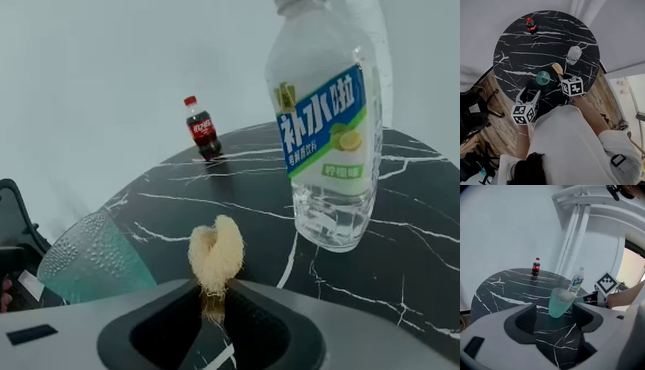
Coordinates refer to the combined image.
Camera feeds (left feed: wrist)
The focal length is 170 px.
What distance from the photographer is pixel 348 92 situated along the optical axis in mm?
68

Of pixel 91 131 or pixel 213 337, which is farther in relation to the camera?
pixel 91 131

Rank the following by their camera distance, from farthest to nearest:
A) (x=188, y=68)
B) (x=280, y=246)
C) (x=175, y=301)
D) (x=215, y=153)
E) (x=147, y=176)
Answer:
(x=188, y=68) → (x=147, y=176) → (x=215, y=153) → (x=280, y=246) → (x=175, y=301)

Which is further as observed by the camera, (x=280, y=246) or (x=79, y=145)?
(x=79, y=145)

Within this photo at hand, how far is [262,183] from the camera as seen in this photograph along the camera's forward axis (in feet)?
0.867

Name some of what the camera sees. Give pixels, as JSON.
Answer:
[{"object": "brush", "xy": [218, 251]}]

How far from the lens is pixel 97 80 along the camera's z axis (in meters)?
0.570

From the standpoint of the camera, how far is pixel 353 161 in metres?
0.085

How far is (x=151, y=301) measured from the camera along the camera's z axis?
0.065 metres

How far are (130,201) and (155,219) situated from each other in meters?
0.164

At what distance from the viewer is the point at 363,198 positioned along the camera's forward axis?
9.7cm

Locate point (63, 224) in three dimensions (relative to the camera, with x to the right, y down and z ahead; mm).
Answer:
(-1166, 258, 836)

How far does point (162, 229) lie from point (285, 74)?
0.247m

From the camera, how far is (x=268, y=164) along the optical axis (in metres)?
0.310

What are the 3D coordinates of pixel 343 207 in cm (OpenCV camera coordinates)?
(7.8, 1.4, 10.5)

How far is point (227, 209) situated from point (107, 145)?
0.797 meters

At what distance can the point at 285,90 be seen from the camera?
0.090m

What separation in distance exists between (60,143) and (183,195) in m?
0.900
